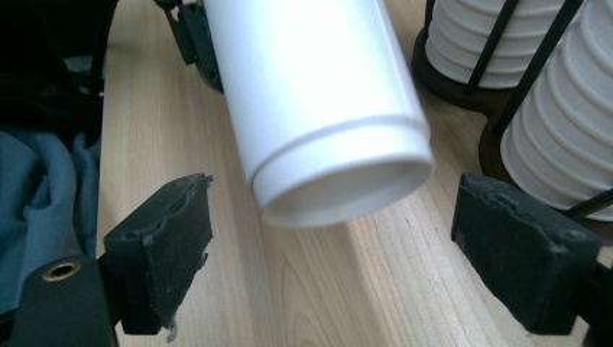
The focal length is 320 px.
The 3D distance between the spot at pixel 464,127 and the spot at pixel 182,208 comes to 210 mm.
Between the spot at pixel 182,208 and the spot at pixel 487,109, the nearer to the camera turns out to be the spot at pixel 182,208.
Out of the spot at pixel 464,127 and the spot at pixel 276,327, closest to the camera is the spot at pixel 276,327.
The spot at pixel 302,234 sits deeper in the scene than the spot at pixel 156,321, by 138 mm.
In this image, the depth of the spot at pixel 367,284 is roughly 183 mm.
